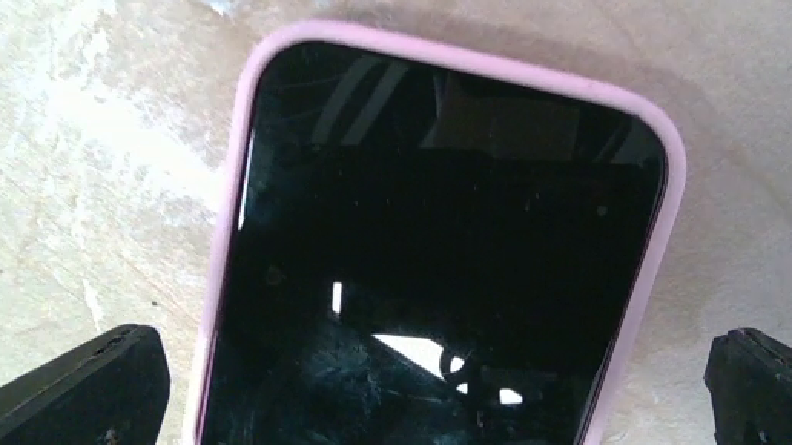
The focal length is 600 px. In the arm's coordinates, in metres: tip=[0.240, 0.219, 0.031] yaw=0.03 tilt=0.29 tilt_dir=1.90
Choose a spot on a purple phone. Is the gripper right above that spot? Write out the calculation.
Purple phone: at (442, 232)
Where the gripper would land: (443, 320)
Error right in the picture ≈ 0.000 m
Error up in the picture ≈ 0.017 m
Picture right, in the arm's axes = (cos(yaw), sin(yaw)) = (cos(0.03), sin(0.03)) = (1.000, 0.030)
Picture up, in the arm's axes = (-sin(yaw), cos(yaw)) = (-0.030, 1.000)
Move = error right · picture right + error up · picture up = 0.000 · (1.000, 0.030) + 0.017 · (-0.030, 1.000) = (-0.001, 0.017) m
Goal = tip + move = (0.240, 0.219) + (-0.001, 0.017) = (0.239, 0.236) m
Distance to move = √((-0.001)² + 0.017²) = 0.017 m
Lined up (within 0.02 m)? 0.017 < 0.02, so yes
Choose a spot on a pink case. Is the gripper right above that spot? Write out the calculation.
Pink case: at (336, 32)
Where the gripper would land: (443, 320)
Error right in the picture ≈ -0.018 m
Error up in the picture ≈ 0.052 m
Picture right, in the arm's axes = (cos(yaw), sin(yaw)) = (cos(0.03), sin(0.03)) = (1.000, 0.030)
Picture up, in the arm's axes = (-sin(yaw), cos(yaw)) = (-0.030, 1.000)
Move = error right · picture right + error up · picture up = -0.018 · (1.000, 0.030) + 0.052 · (-0.030, 1.000) = (-0.020, 0.051) m
Goal = tip + move = (0.240, 0.219) + (-0.020, 0.051) = (0.220, 0.270) m
Distance to move = √((-0.020)² + 0.051²) = 0.055 m
Lined up (within 0.02 m)? 0.055 ≥ 0.02, so no
